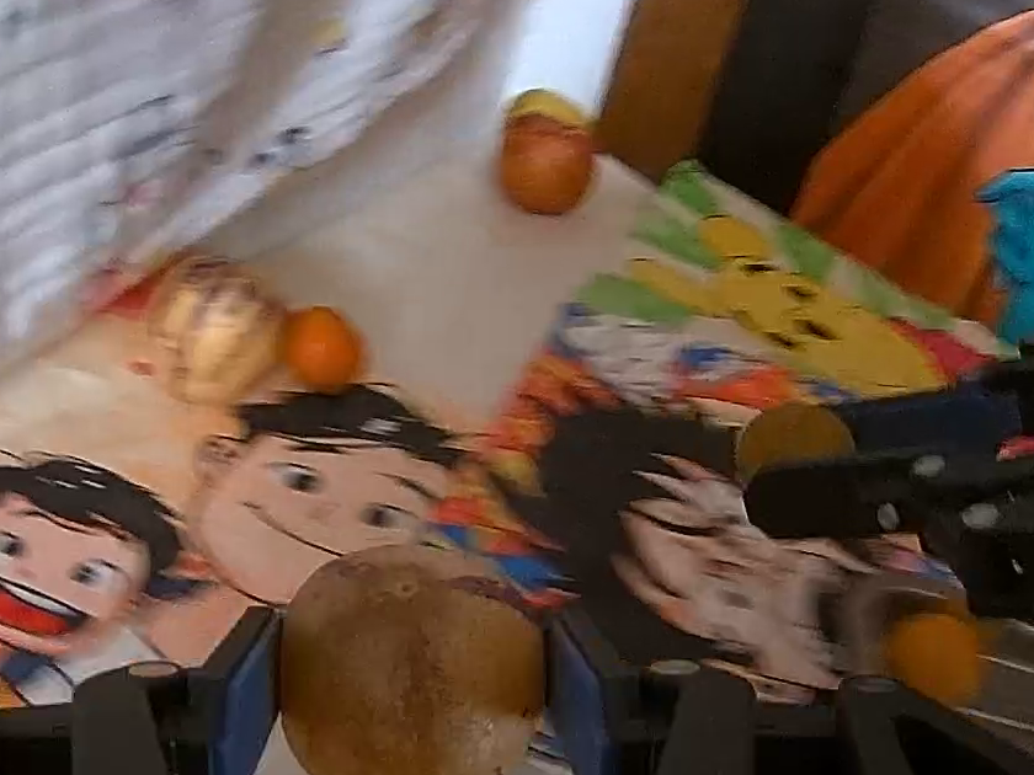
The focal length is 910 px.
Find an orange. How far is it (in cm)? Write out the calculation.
Position in the image: (319, 341)
Endpoints: (322, 306), (322, 391)
Span in the image = 391 - 306 = 85 px
True span ~ 3.1 cm
Distance from the camera = focal length * true span / span in the image = 910 * 3.1 / 85 = 33.2 cm
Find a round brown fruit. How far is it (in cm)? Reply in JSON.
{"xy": [408, 652], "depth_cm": 13.2}
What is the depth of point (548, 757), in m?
0.22
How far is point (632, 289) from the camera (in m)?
0.48
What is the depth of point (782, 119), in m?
0.76
